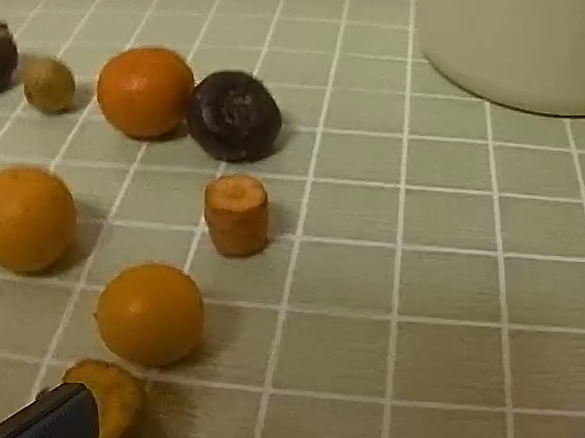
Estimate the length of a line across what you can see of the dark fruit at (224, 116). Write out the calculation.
Actual size ≈ 4.0 cm
Endpoints: (186, 116), (281, 116)
Apparent size = 281 - 186 = 95 px
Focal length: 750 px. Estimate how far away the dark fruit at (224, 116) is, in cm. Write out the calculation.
Depth = focal length · actual size / apparent size = 750 · 4.0 / 95 = 31.6 cm
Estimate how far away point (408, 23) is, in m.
0.41
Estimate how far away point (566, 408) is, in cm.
22.8
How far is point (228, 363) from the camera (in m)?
0.24
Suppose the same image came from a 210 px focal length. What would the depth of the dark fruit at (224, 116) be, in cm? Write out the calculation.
Depth = focal length · actual size / apparent size = 210 · 4.0 / 95 = 8.8 cm
